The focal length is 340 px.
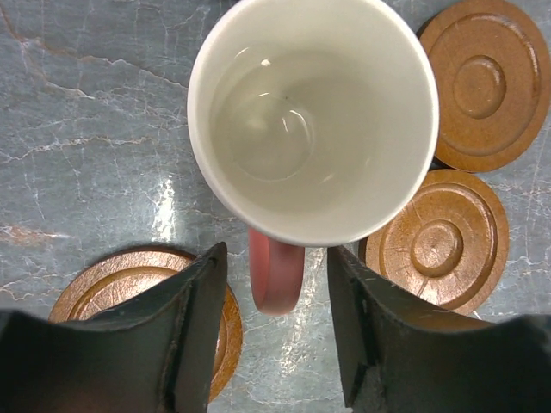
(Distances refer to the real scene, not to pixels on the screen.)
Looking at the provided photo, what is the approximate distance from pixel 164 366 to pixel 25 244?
0.163 meters

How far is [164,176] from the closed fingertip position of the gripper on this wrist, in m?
0.088

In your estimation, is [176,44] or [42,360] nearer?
[42,360]

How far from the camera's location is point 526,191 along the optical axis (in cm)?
24.7

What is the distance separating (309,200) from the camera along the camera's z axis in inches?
5.66

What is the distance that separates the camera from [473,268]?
0.773ft

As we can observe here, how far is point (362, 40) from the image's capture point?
115 mm

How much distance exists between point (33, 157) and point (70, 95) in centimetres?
3.9

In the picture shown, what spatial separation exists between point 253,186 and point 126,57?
3.95 inches

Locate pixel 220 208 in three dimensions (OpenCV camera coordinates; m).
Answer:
(-0.036, 0.001, 0.204)

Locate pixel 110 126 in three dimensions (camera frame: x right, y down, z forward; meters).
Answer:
(-0.094, -0.045, 0.186)

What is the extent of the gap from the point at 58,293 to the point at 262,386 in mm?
139

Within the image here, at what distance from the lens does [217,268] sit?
0.127 m

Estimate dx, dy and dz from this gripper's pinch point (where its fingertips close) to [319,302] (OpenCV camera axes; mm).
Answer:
(28, 44, 76)

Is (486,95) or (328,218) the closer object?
(328,218)

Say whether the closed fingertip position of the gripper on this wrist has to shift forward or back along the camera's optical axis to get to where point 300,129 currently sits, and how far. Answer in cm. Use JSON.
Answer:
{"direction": "forward", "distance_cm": 3.4}

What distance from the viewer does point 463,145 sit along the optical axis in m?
0.220

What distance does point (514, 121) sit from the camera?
22.6 cm

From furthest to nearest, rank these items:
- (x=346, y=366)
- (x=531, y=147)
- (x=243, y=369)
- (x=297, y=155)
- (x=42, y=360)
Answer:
(x=531, y=147), (x=243, y=369), (x=297, y=155), (x=346, y=366), (x=42, y=360)

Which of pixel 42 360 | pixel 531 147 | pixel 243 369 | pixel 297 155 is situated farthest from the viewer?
pixel 531 147

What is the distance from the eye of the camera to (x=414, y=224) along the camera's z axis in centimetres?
22.2

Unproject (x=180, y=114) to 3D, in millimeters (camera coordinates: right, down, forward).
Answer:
(-57, -53, 192)

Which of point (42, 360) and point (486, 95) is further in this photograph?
point (486, 95)

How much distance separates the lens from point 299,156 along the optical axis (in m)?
0.185

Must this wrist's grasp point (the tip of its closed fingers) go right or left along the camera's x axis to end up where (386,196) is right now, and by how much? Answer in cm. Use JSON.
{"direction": "right", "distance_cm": 3.8}

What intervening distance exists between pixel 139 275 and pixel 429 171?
18.7 cm

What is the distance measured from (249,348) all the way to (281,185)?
0.372 feet
